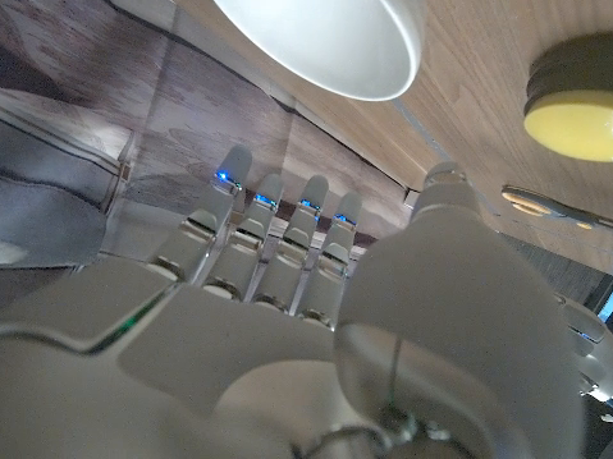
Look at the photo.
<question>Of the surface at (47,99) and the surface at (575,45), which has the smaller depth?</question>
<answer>the surface at (575,45)</answer>
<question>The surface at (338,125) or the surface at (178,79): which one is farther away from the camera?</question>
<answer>the surface at (338,125)</answer>
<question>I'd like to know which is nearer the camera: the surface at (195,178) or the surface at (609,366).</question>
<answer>the surface at (609,366)</answer>
